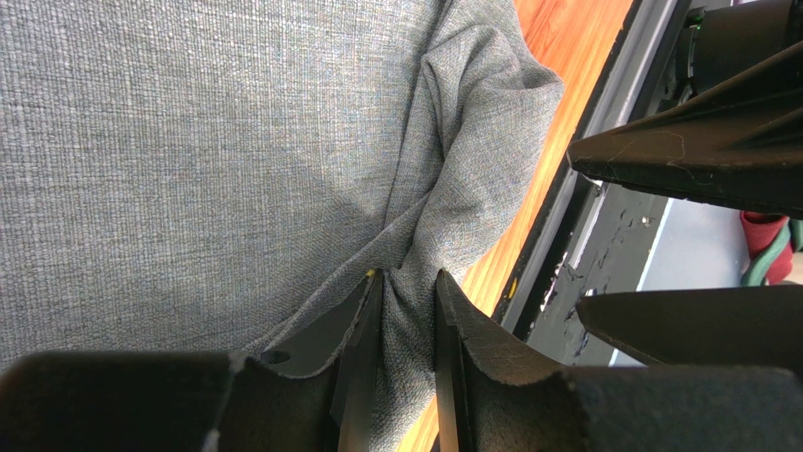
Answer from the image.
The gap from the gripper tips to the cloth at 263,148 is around 3 in.
